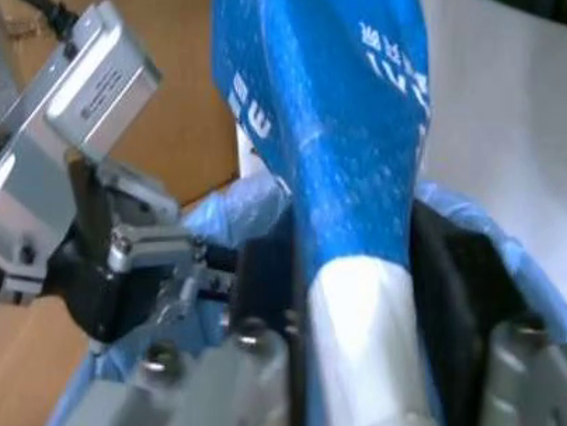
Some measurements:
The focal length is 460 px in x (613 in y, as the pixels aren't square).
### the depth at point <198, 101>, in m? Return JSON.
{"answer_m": 0.853}

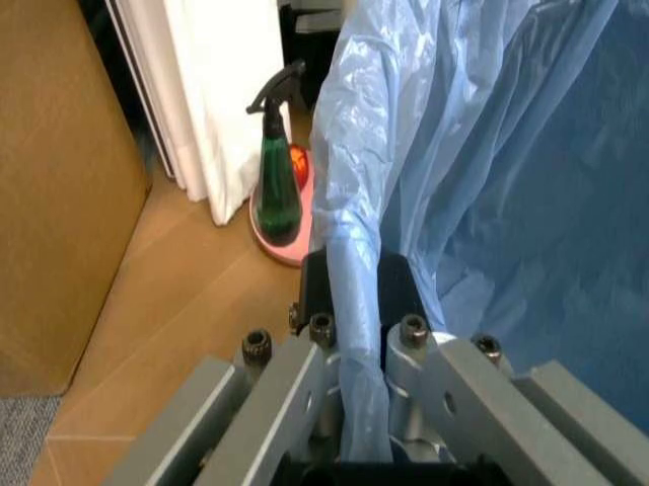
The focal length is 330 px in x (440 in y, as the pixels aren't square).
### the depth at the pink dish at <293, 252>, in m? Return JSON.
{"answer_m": 0.574}

